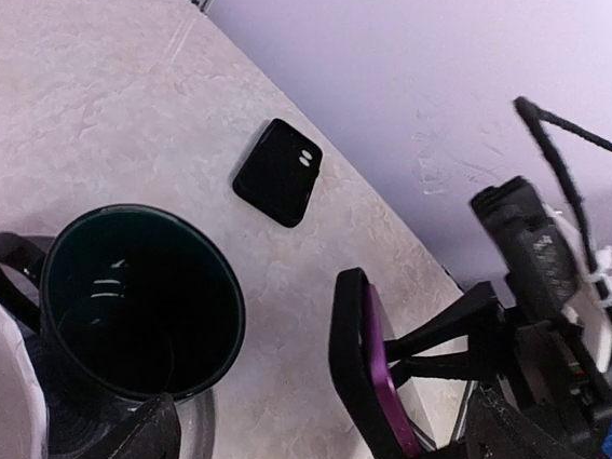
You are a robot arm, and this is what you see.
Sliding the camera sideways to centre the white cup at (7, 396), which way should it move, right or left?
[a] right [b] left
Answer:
[b]
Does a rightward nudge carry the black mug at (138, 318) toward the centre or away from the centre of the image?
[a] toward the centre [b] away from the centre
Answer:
[a]
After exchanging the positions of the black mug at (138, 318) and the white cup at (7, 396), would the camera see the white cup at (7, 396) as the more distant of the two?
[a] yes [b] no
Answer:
[a]
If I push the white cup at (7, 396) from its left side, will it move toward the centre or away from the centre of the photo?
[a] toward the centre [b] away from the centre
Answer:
[a]
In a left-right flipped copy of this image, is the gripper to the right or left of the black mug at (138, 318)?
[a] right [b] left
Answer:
[b]
